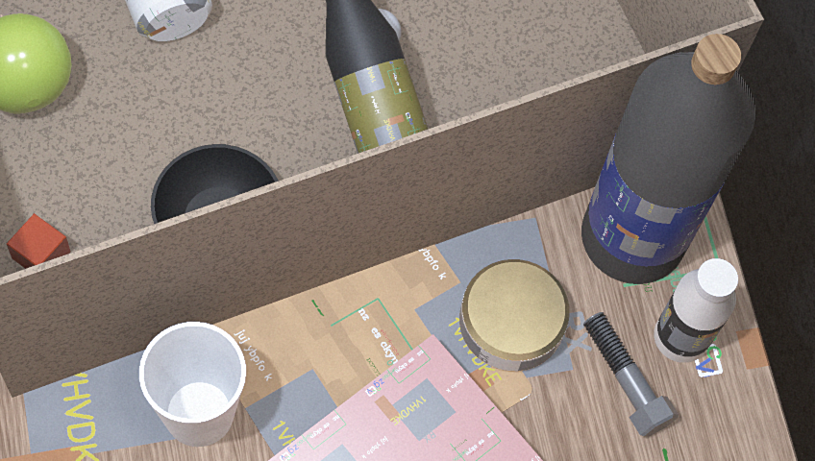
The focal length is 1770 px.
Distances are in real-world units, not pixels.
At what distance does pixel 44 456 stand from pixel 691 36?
0.606m

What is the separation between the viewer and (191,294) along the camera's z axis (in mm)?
1326

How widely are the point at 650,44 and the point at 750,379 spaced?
0.982 ft

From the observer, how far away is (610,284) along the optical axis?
1439 mm

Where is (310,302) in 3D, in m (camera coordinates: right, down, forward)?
(-0.077, 0.057, 1.415)

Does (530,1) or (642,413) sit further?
(530,1)

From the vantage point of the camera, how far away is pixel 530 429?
54.59 inches

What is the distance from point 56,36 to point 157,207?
0.531 feet

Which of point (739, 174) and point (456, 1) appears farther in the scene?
point (739, 174)

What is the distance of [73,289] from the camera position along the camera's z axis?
1.229 m

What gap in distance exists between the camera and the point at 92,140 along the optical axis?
4.779 feet

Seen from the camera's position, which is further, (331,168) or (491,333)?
(491,333)

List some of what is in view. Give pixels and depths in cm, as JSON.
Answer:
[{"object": "cube", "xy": [37, 243], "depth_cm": 138.3}]

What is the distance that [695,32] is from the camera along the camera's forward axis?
140.3 cm

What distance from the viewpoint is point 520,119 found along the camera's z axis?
1.276 meters

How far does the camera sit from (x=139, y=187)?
4.734ft

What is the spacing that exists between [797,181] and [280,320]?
586 mm

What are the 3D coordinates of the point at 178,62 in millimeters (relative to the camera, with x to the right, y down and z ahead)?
(-193, -141, 1490)
